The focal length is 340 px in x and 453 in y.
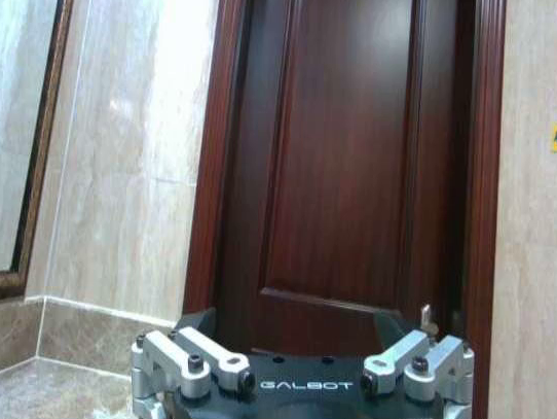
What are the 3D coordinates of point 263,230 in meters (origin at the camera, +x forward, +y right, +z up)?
(0.990, -0.042, -0.045)

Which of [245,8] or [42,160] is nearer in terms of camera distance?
[42,160]

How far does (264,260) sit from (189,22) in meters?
0.557

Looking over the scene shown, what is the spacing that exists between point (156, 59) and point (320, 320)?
0.723m

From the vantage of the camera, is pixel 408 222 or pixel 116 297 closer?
pixel 116 297

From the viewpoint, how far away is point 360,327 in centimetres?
95.8

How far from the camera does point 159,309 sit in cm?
87.8

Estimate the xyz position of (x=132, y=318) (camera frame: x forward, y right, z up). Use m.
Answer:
(0.863, -0.377, -0.211)

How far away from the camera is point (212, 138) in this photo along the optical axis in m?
0.897

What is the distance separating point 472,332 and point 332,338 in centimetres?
35.8

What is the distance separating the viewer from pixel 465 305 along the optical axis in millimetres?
871

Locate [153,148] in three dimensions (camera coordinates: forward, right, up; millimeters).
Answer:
(916, -341, 125)

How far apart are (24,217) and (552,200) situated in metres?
1.352

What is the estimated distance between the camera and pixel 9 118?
78.6cm

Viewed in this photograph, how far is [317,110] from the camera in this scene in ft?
3.385

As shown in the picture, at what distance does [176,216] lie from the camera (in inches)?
35.54

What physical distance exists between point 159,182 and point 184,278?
206mm

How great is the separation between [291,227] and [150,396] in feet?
2.777

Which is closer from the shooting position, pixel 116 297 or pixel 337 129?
pixel 116 297

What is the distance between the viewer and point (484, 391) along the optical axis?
0.827m

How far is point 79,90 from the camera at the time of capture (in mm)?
929
